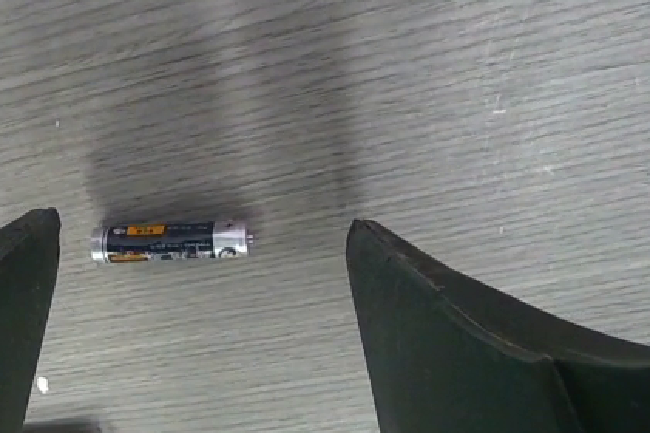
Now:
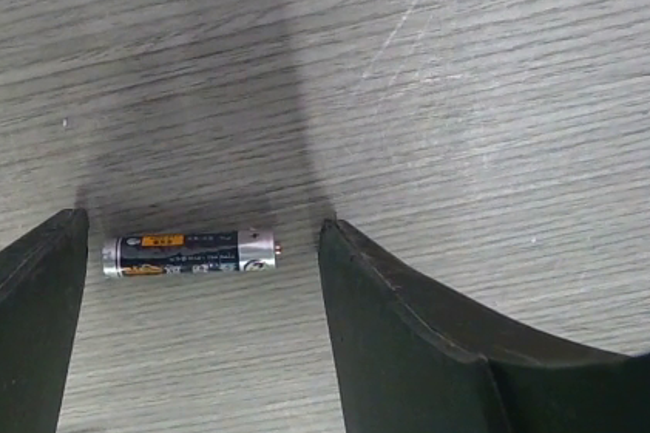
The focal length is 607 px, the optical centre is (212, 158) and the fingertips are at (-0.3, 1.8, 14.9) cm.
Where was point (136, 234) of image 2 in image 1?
[122, 224]
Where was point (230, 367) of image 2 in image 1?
[216, 350]
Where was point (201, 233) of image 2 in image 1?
[180, 223]
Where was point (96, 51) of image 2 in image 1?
[82, 58]
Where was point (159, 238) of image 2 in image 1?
[142, 228]
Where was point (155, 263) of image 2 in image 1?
[138, 250]
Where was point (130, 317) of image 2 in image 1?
[122, 302]
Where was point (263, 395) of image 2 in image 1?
[247, 378]
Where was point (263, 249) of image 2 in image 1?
[235, 238]
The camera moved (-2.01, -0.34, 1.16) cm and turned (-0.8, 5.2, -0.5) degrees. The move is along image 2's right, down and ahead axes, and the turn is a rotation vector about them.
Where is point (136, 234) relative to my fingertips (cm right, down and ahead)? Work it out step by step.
In image 1: (122, 224)
Lens distortion: small
Without the rotation = (122, 224) rotated by (0.8, -5.2, 0.5) degrees = (64, 215)
Shift in x = 64 - 136 = -72 px
Pixels from centre = 64 - 212 = -148 px
Depth = (focal length * move right - pixels from centre * move ahead) / shift = (607 * (-2.01) - (-148) * 1.16) / (-72) = (-1220.07 - (-171.68)) / (-72) = -1048.39 / (-72) = 14.6 cm
Right of the camera = (x - centre x) * depth / focal length = (136 - 212) * 14.6 / 607 = -1.8 cm
Down from the camera = (y - centre y) * depth / focal length = (234 - 158) * 14.6 / 607 = 1.8 cm
From the fingertips = (right, down, depth) - fingertips = (-1.8, 1.8, 14.6) - (-0.3, 1.8, 14.9) = (-1.5, 0.0, -0.3) cm
Would closing now pinch that exact spot? yes
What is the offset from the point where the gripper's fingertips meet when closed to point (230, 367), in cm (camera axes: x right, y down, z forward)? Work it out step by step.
In image 1: (216, 350)
Lens distortion: small
Without the rotation = (216, 350) rotated by (0.8, -5.2, 0.5) degrees = (159, 341)
Shift in x = 159 - 230 = -71 px
Pixels from centre = 159 - 212 = -53 px
Depth = (focal length * move right - pixels from centre * move ahead) / shift = (607 * (-2.01) - (-53) * 1.16) / (-71) = (-1220.07 - (-61.48)) / (-71) = -1158.59 / (-71) = 16.3 cm
Right of the camera = (x - centre x) * depth / focal length = (230 - 212) * 16.3 / 607 = 0.5 cm
Down from the camera = (y - centre y) * depth / focal length = (367 - 158) * 16.3 / 607 = 5.6 cm
From the fingertips = (right, down, depth) - fingertips = (0.5, 5.6, 16.3) - (-0.3, 1.8, 14.9) = (0.8, 3.8, 1.4) cm
Would closing now pinch that exact spot? no
